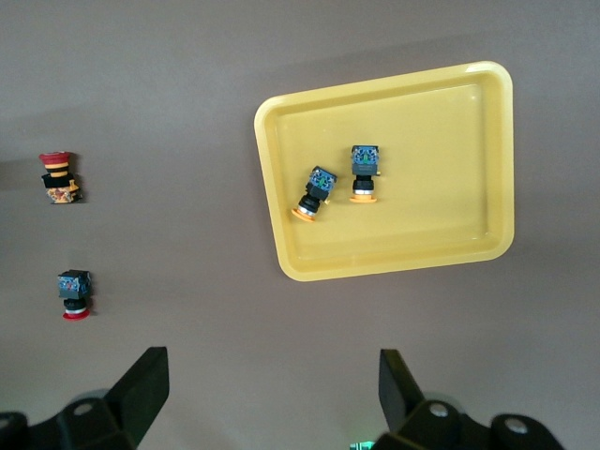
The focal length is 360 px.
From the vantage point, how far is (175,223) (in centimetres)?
56.3

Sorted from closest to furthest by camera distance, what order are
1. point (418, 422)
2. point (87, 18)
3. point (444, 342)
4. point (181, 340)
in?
point (418, 422), point (87, 18), point (444, 342), point (181, 340)

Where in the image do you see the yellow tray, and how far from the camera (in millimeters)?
(451,142), 501 millimeters

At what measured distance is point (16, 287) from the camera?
24.28 inches

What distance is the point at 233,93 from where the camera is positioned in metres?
0.506

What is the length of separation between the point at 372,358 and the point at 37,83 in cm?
66.2

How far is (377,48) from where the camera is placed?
18.75 inches

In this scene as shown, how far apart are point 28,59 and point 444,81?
58.1cm

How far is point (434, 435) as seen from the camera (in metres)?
0.095

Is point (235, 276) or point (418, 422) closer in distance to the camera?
point (418, 422)

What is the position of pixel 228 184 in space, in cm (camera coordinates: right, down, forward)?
(-11.0, -6.3, 54.1)

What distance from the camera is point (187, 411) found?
25.84 inches

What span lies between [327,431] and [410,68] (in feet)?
1.988

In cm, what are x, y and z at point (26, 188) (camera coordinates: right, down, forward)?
(-43.5, -5.9, 56.7)

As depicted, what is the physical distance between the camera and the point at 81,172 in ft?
1.813

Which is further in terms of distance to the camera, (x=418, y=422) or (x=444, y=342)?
(x=444, y=342)

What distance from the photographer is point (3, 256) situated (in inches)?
23.71

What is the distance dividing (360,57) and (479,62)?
0.150 meters
